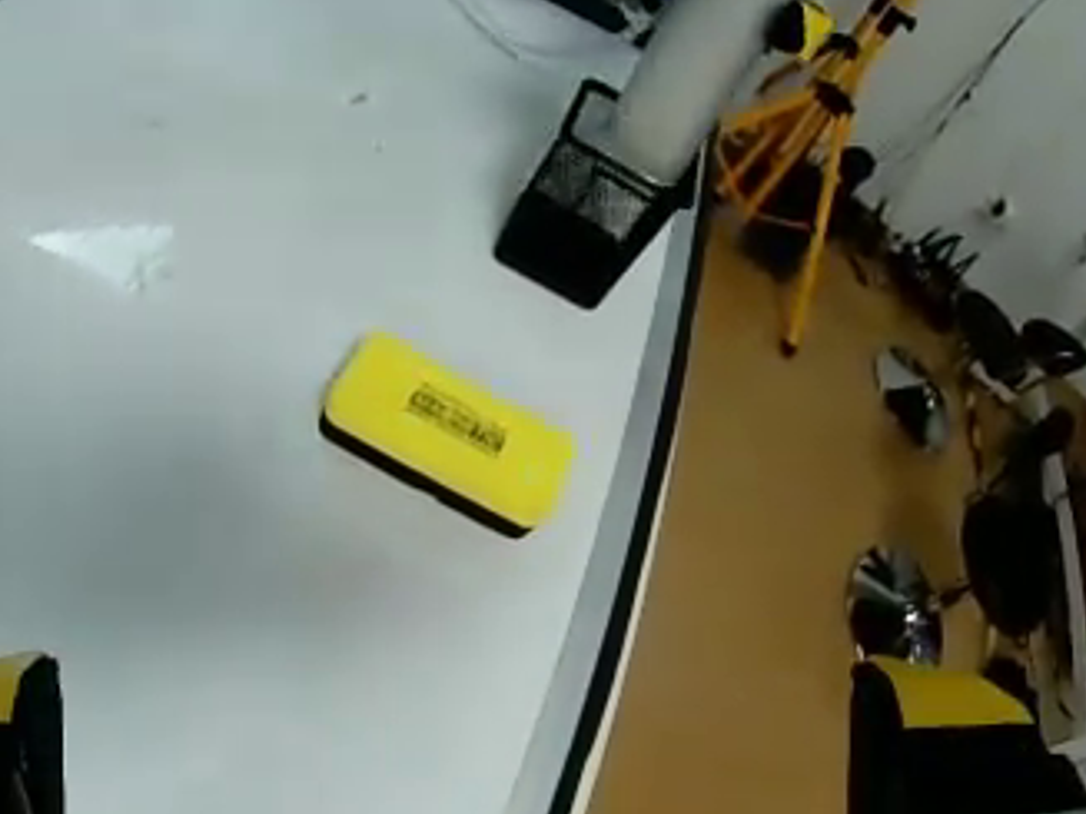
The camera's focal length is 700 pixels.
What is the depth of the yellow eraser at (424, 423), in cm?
31.0
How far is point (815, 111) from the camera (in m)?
1.57
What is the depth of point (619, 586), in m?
0.32
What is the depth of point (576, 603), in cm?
30.5
